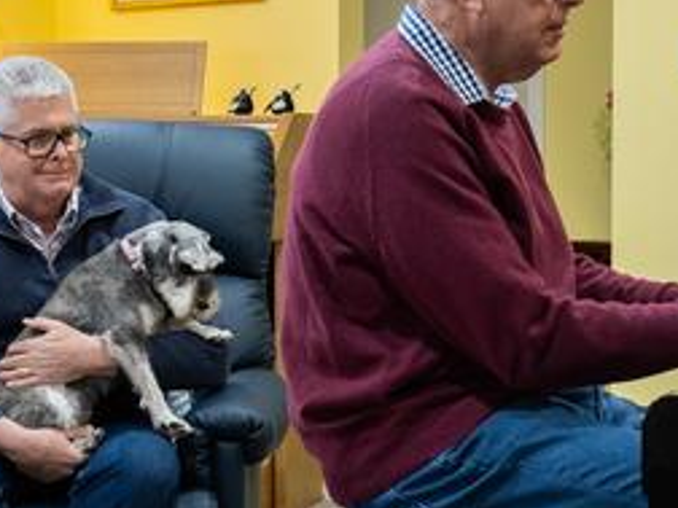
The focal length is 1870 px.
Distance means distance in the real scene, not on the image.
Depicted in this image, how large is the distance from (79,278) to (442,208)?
4.06ft

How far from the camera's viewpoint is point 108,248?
323 cm

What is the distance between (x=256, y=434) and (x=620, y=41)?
182cm

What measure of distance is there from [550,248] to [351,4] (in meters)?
3.46

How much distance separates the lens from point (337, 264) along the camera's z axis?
2.19 metres

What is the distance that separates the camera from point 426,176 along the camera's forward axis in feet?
6.94

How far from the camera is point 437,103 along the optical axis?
7.08 feet

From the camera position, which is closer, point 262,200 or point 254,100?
point 262,200

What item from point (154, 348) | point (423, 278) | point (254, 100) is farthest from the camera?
point (254, 100)

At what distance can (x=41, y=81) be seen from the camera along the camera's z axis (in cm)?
321

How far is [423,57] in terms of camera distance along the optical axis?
2249mm

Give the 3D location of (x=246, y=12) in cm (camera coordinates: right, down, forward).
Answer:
(-28, -74, 578)

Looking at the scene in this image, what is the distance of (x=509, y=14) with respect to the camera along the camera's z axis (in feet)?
7.43

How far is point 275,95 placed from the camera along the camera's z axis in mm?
5584

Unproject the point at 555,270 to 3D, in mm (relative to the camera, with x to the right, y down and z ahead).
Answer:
(275, 20, 2374)

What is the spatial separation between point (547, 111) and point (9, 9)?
1772 mm

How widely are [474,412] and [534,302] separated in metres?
0.19

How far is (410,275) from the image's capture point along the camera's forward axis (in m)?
2.12

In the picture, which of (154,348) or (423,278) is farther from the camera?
(154,348)

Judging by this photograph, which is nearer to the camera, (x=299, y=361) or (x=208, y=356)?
(x=299, y=361)

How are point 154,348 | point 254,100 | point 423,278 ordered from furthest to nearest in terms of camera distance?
1. point 254,100
2. point 154,348
3. point 423,278

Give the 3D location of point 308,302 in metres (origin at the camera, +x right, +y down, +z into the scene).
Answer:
(-0.04, 0.06, 2.26)

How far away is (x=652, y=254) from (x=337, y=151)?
2496mm
